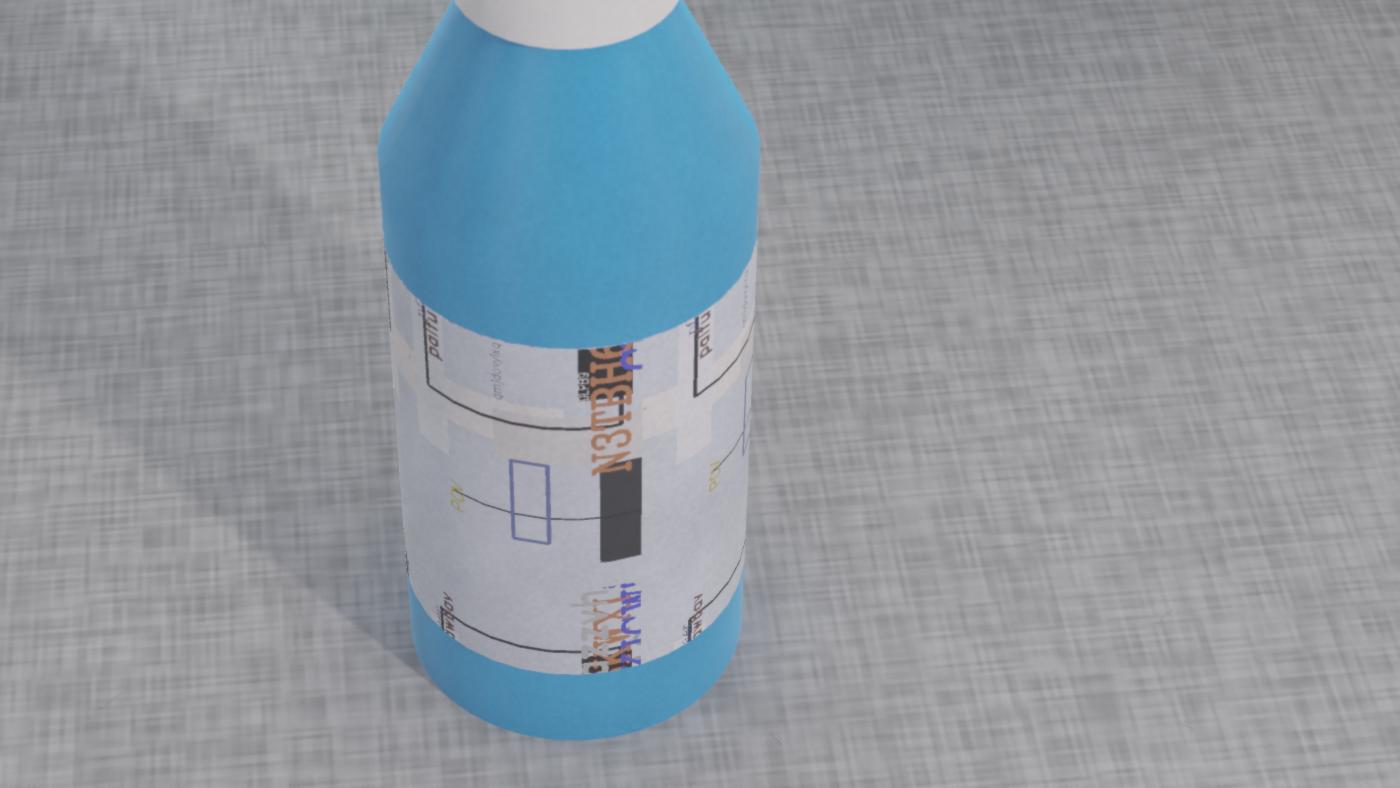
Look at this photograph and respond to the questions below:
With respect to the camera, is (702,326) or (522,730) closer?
(702,326)

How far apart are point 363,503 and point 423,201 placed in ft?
0.343

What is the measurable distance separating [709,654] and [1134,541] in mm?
75

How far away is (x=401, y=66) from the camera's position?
572mm

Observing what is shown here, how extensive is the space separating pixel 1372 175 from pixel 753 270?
7.05 inches

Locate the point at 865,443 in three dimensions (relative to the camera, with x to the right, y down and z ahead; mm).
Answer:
(27, 8, 502)

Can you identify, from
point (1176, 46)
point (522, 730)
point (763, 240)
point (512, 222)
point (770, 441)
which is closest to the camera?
point (512, 222)

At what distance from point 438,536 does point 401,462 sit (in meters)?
0.013

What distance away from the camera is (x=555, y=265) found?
15.39 inches

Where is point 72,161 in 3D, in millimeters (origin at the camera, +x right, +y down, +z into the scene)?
(-113, -42, 550)

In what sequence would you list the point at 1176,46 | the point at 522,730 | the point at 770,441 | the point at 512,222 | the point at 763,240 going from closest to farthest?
the point at 512,222 → the point at 522,730 → the point at 770,441 → the point at 763,240 → the point at 1176,46

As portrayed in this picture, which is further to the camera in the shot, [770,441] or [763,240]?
[763,240]

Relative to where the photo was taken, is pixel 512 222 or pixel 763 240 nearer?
pixel 512 222

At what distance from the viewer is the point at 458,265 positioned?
396mm

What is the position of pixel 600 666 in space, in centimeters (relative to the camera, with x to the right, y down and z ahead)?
(-1.4, 3.9, 44.4)

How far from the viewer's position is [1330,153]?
1.831 ft

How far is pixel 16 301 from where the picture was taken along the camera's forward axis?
20.59 inches

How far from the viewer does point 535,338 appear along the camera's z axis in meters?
0.399

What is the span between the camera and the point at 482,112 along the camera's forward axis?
15.26 inches

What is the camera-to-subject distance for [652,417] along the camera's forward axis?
1.354 feet

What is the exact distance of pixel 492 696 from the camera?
45.2cm

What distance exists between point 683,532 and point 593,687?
3.1cm

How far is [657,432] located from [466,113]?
2.12 inches
